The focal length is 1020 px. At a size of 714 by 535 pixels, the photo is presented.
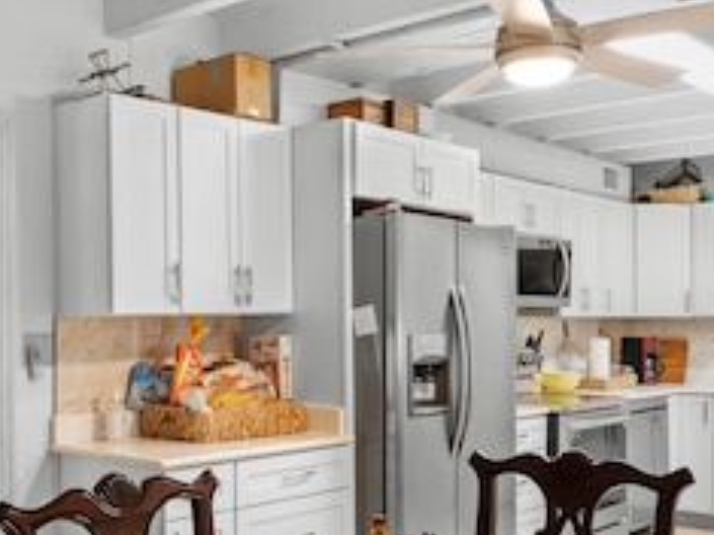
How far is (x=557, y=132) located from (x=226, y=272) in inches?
114

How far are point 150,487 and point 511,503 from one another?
2616mm

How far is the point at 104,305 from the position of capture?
11.7 ft

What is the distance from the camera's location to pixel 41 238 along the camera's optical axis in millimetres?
3672

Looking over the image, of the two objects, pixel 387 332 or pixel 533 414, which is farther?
pixel 533 414

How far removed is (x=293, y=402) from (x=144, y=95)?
4.49ft

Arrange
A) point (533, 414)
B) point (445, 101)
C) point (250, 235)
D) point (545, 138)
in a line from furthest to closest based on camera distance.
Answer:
point (545, 138) > point (533, 414) > point (250, 235) > point (445, 101)

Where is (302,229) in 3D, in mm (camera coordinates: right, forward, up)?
(-239, 4324, 152)

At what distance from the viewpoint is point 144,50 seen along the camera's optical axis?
13.5 feet

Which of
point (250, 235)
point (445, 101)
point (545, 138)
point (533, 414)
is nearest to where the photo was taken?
point (445, 101)

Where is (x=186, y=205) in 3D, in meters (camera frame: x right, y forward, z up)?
(-0.65, 3.88, 0.23)

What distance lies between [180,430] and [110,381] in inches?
14.6

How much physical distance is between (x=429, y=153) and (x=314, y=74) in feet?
2.07

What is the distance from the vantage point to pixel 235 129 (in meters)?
4.12

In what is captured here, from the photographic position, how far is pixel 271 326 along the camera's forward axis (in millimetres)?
4414

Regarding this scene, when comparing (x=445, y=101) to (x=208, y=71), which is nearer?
(x=445, y=101)

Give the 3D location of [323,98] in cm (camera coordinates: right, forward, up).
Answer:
(-16, 467, 75)

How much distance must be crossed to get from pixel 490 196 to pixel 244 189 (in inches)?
82.5

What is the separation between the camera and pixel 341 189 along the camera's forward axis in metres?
4.21

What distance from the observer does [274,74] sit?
14.6 ft

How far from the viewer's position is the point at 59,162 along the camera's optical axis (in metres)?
3.74

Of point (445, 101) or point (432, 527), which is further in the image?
point (432, 527)

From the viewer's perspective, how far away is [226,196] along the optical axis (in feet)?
13.3
